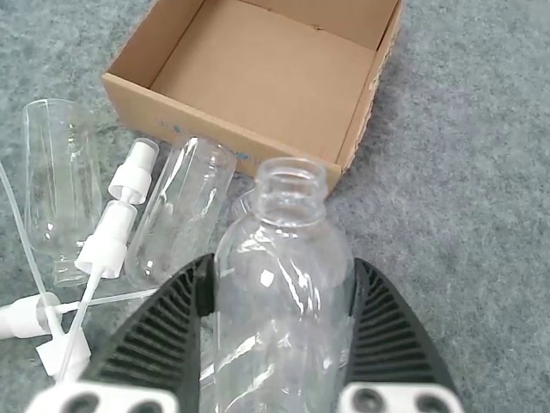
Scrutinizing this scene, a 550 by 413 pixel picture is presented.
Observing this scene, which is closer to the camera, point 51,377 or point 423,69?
point 51,377

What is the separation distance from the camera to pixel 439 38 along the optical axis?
353mm

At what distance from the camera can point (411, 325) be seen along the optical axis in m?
0.096

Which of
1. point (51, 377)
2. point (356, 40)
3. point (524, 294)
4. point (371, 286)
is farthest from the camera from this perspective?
point (356, 40)

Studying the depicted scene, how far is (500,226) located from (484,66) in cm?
15.2

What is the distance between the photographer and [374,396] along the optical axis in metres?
0.074

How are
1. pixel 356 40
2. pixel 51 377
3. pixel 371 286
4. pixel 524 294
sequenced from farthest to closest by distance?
pixel 356 40 > pixel 524 294 > pixel 51 377 > pixel 371 286

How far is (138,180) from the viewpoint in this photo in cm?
25.6

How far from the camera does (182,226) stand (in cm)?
26.3

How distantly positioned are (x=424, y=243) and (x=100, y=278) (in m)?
0.217

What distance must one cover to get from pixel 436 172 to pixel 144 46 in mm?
236

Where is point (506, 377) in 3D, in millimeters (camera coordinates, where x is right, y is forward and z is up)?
(141, 244, -107)

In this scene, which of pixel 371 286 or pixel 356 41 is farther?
pixel 356 41

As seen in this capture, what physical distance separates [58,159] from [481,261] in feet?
1.001

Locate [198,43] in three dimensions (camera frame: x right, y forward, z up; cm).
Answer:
(-7.1, 32.6, 13.7)

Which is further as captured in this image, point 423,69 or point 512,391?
point 423,69

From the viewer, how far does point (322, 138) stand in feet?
0.984

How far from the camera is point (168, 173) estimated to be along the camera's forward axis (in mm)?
276

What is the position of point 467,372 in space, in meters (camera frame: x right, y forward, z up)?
(0.115, 0.243, -0.103)

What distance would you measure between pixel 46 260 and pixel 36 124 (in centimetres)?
10.5

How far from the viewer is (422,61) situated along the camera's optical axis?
341 millimetres

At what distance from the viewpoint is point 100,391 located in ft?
0.242
